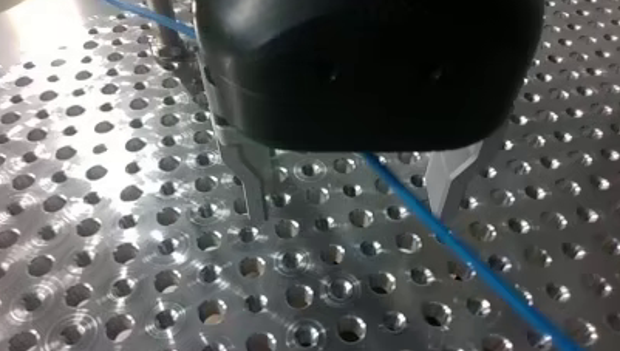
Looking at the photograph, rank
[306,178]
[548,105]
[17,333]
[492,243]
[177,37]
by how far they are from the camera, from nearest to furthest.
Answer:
[17,333], [492,243], [306,178], [548,105], [177,37]

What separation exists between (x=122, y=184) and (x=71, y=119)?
52mm

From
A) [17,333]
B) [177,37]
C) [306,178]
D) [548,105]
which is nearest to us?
[17,333]

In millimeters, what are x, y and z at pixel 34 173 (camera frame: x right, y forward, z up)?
(-112, 193, 1)

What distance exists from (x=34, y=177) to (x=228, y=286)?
0.10 meters

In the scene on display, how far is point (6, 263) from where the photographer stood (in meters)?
0.16

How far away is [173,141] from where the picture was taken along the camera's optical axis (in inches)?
8.18

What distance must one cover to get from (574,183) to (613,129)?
0.155 feet

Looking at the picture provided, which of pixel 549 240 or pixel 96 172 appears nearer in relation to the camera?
pixel 549 240

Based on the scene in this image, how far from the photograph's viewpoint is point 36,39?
0.863 ft

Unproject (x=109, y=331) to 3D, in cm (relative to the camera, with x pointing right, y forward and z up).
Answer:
(-6.3, 14.8, -4.9)

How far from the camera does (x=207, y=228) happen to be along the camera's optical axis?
17.4cm

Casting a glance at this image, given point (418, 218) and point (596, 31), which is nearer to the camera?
point (418, 218)

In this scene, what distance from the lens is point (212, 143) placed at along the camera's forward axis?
0.21m

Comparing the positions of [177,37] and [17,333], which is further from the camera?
[177,37]

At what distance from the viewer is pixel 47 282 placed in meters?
0.16

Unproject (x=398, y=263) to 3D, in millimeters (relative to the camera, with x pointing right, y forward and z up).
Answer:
(31, 163, -31)

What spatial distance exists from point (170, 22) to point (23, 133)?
8.5 cm

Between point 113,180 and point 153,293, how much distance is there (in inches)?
2.28

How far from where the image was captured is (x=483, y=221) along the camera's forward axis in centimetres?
17.6

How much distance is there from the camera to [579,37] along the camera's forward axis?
0.865 feet

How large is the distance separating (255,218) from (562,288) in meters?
0.11

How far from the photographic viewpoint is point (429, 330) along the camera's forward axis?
0.15 meters
